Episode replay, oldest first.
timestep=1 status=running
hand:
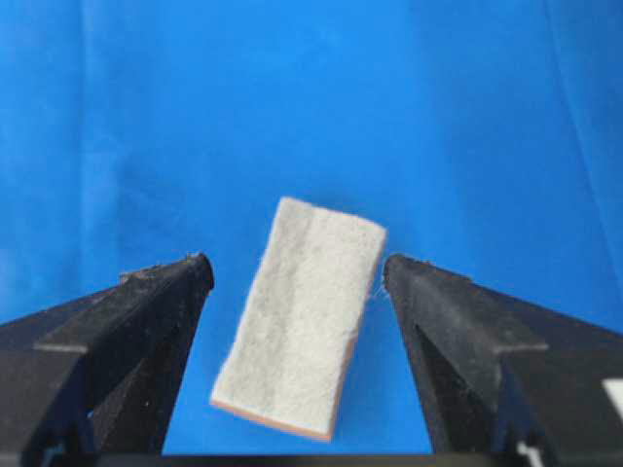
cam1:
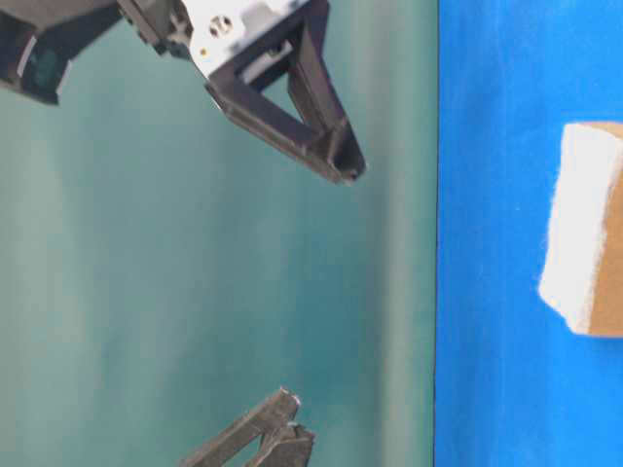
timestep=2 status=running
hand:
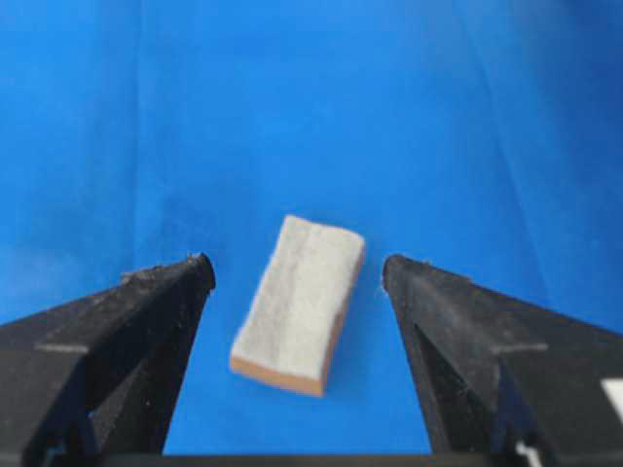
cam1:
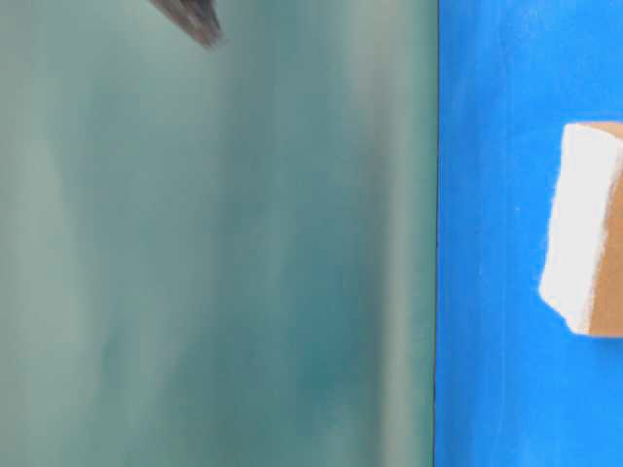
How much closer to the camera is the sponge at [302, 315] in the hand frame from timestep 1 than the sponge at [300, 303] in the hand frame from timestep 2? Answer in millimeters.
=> 93 mm
